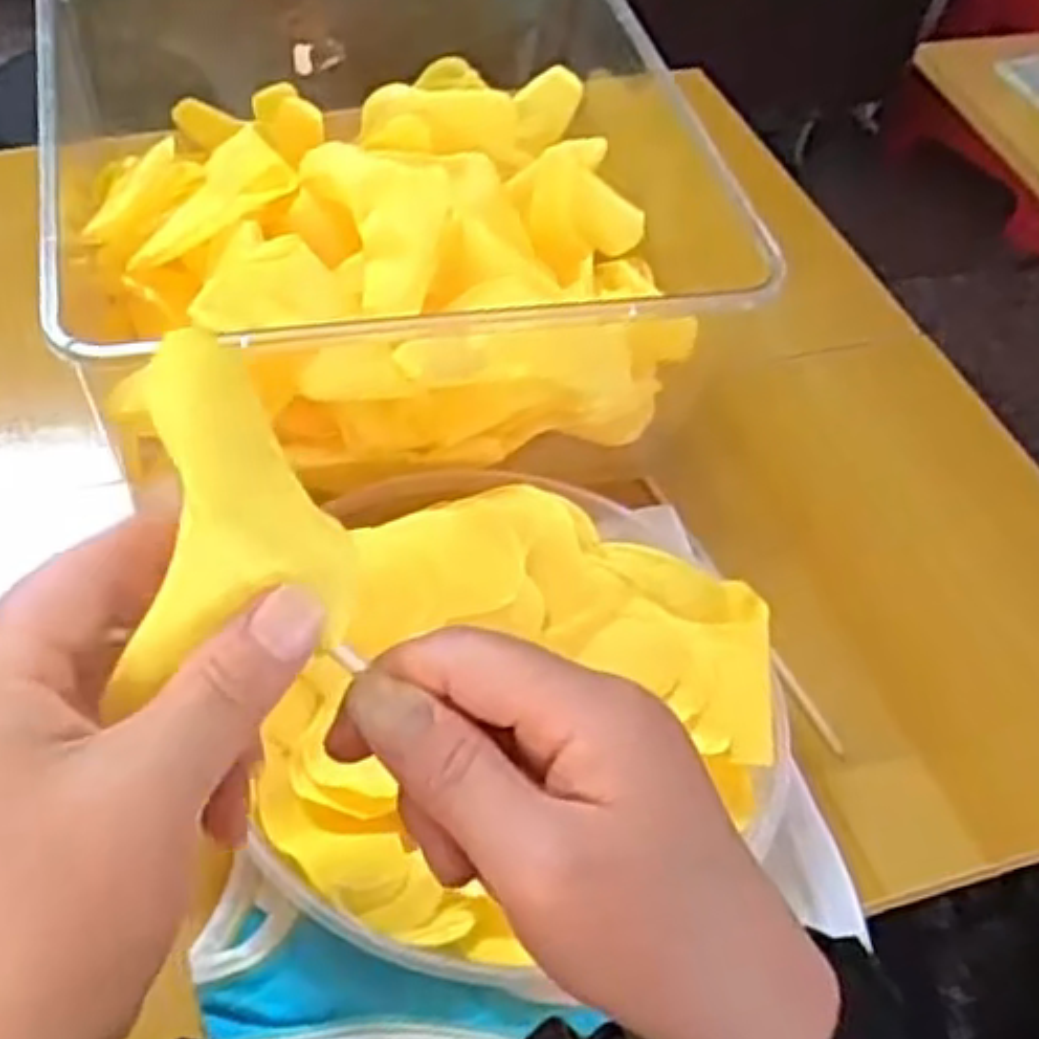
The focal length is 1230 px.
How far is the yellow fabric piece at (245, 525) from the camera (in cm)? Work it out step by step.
Edge pixels: (183, 329), (135, 711)
Actual size ≈ 9.4 cm
Apparent size = √((183 − 135)² + (711 − 329)²) = 385 px
Distance = focal length × actual size / apparent size = 1230 × 9.4 / 385 = 30.0 cm
